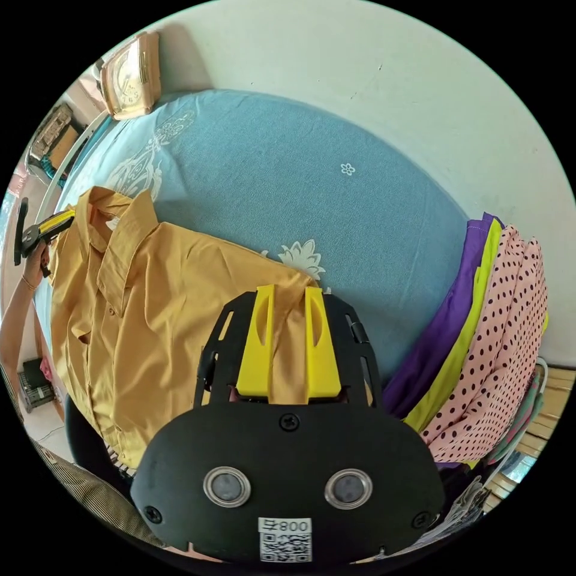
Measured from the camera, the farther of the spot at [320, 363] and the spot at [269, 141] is the spot at [269, 141].
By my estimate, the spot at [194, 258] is 16.7cm from the camera.
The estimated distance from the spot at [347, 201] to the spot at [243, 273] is 15.0cm.
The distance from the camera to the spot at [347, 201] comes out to 18.1cm.
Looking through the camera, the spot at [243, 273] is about 16.7cm away.
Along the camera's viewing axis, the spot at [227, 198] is 18.0cm out.
